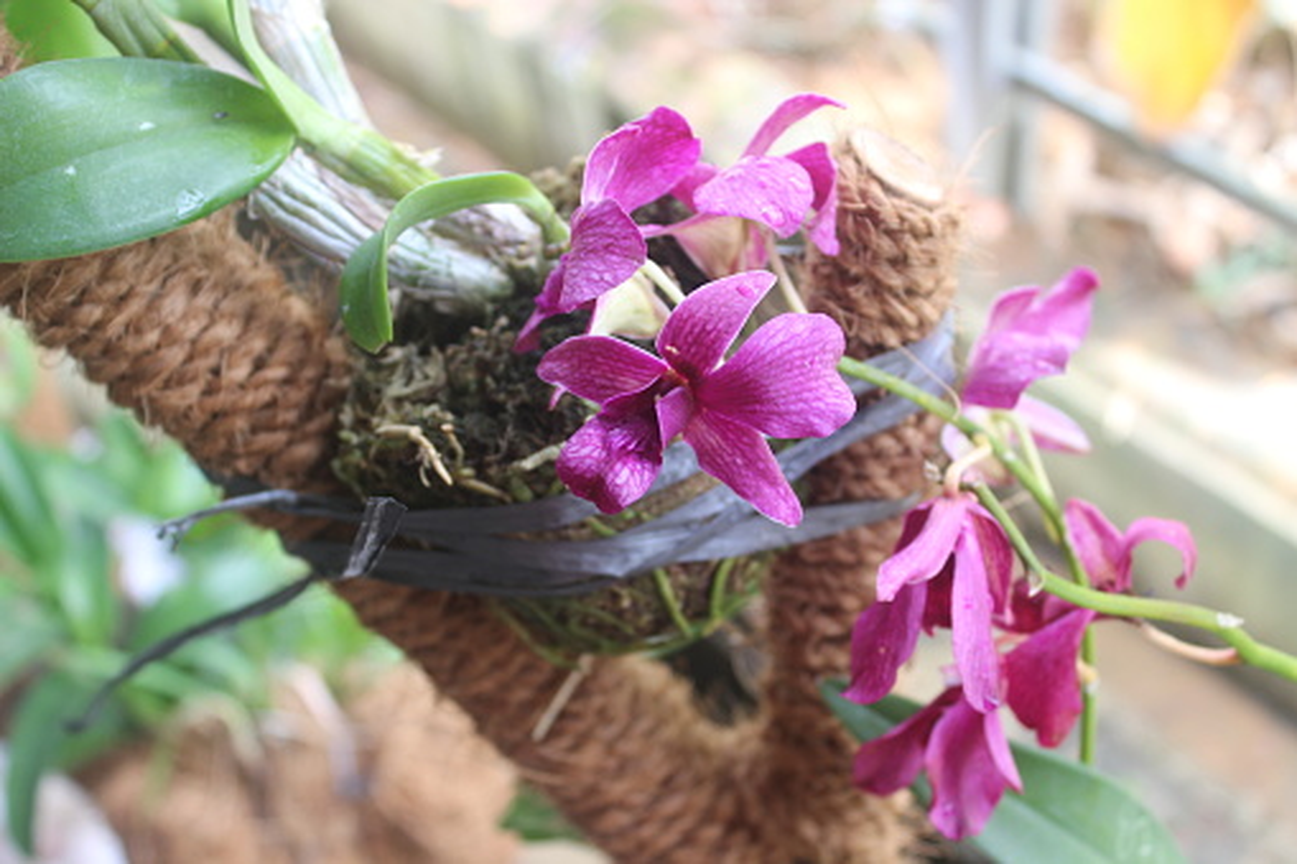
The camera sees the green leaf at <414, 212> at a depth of thirty-nine centimetres.
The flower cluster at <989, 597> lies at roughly forty-one centimetres from the camera.
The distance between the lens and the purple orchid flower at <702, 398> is thirty-eight centimetres.
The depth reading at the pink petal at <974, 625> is forty centimetres.
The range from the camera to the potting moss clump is forty-three centimetres.
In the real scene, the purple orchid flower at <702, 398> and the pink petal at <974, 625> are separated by eight centimetres, point to point.
